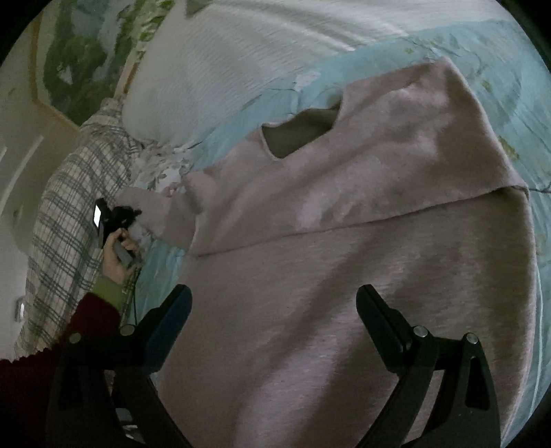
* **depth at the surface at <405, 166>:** 15.4 centimeters
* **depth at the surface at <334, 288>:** 16.2 centimeters
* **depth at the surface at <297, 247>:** 21.0 centimeters
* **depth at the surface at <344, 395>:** 11.0 centimeters
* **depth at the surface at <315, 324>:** 16.0 centimeters
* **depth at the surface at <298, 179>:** 25.8 centimeters
